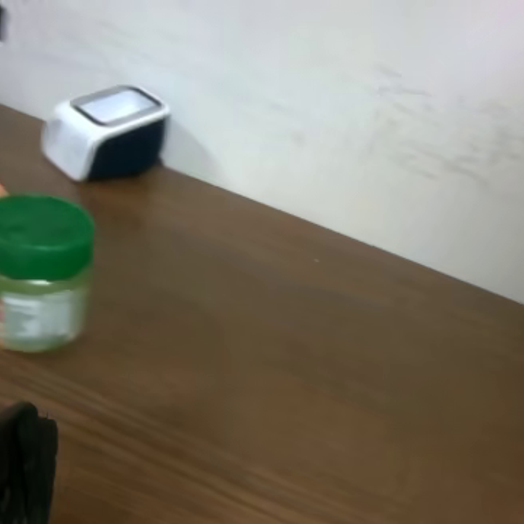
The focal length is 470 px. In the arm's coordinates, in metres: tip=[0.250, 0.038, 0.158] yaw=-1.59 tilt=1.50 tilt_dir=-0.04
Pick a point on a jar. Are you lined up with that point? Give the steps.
Jar: at (34, 270)
Spot straight below the gripper: below the picture
Gap right in the picture ≈ -0.115 m
Gap up in the picture ≈ 0.166 m
Picture right, in the arm's axes = (cos(yaw), sin(yaw)) = (cos(-1.59), sin(-1.59)) = (-0.019, -1.000)
Picture up, in the arm's axes = (-sin(yaw), cos(yaw)) = (1.000, -0.019)
Move = gap right · picture right + gap up · picture up = -0.115 · (-0.019, -1.000) + 0.166 · (1.000, -0.019) = (0.168, 0.112) m
Goal = tip + move = (0.250, 0.038) + (0.168, 0.112) = (0.418, 0.150) m
Length of the move = √(0.168² + 0.112²) = 0.202 m
Lined up (within 0.02 m)? 0.202 ≥ 0.02, so no
